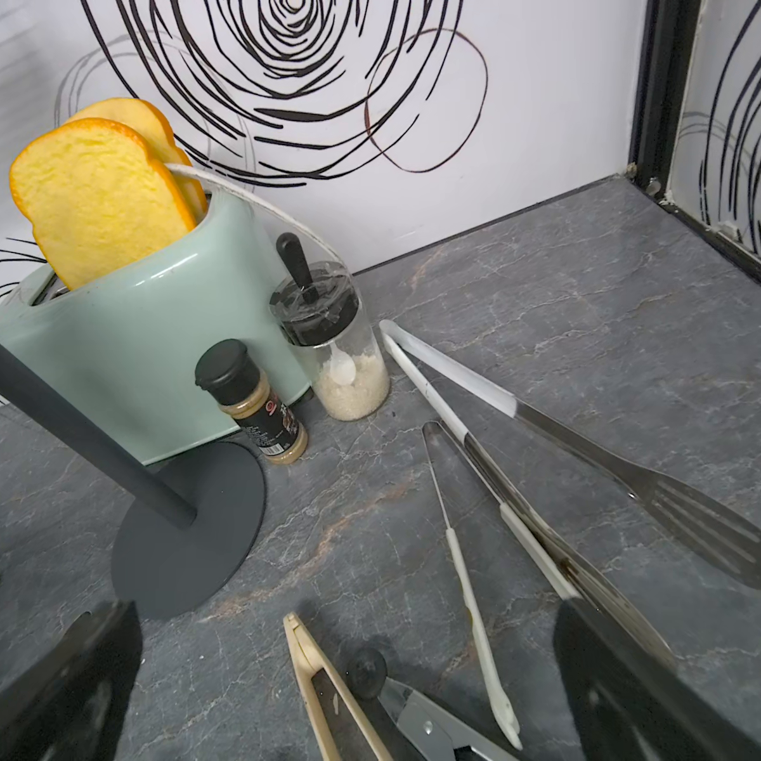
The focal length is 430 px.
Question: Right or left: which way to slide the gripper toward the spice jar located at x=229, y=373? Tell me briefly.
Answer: I'd say left.

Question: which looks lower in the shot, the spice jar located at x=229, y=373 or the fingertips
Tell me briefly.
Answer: In the shot, the fingertips appear lower than the spice jar located at x=229, y=373.

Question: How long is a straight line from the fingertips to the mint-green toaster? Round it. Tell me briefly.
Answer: The gap is 28 cm.

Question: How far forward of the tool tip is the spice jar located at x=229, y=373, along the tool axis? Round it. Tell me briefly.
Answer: 19 cm.

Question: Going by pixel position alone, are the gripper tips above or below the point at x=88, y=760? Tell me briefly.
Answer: In the 2D image, the gripper tips are above the point at x=88, y=760.

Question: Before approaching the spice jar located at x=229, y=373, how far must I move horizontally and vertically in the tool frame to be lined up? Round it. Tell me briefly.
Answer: Go 8 cm to the left and 4 cm down.

